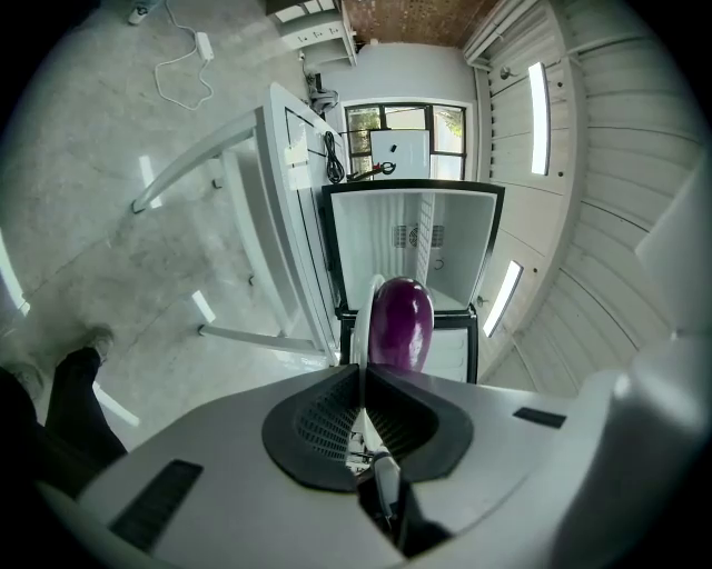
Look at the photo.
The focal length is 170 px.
What distance separates pixel <290, 237> from the camera? The depth is 0.33 m.
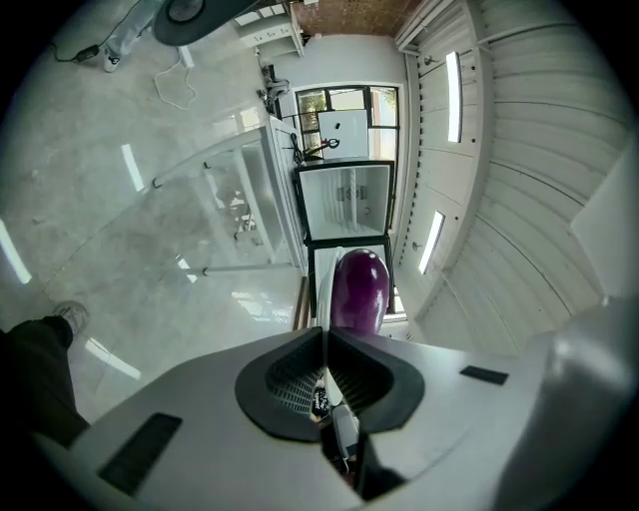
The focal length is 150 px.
What distance separates pixel <227, 177> from the camera? The depth is 1.20 m.
